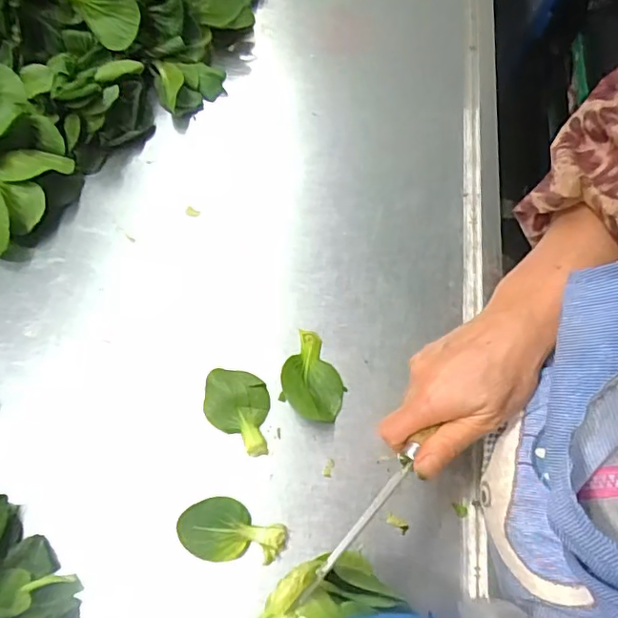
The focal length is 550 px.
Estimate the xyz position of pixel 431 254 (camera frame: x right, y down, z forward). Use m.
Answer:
(0.112, -0.050, 0.500)

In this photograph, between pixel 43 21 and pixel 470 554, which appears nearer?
pixel 470 554

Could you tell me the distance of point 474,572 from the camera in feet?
1.313

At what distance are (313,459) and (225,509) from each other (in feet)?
0.251

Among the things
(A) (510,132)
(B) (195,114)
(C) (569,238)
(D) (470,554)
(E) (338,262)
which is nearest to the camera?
(C) (569,238)

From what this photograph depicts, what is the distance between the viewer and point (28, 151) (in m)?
0.490

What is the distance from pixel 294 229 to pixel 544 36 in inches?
43.86

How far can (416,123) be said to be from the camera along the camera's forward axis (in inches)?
22.05

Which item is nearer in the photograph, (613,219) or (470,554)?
(613,219)

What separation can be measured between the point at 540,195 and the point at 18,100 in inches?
17.75

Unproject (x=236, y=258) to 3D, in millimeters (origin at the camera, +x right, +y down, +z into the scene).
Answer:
(-66, -46, 500)

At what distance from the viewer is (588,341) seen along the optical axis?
0.258m

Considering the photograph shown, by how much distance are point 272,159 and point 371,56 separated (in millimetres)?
232

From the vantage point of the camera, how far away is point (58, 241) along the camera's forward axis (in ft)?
1.628

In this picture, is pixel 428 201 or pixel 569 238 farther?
pixel 428 201

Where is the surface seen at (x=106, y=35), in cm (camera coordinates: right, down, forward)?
(-19.4, -26.2, 52.2)

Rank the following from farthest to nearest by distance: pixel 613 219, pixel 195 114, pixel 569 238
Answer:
pixel 195 114 → pixel 569 238 → pixel 613 219

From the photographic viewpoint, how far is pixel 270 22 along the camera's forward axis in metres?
0.609

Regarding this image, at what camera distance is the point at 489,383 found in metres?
0.326

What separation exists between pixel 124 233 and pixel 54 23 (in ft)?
0.724

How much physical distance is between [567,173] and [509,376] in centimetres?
13.3

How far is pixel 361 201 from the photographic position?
52.5 cm

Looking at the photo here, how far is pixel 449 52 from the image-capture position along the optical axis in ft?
2.293
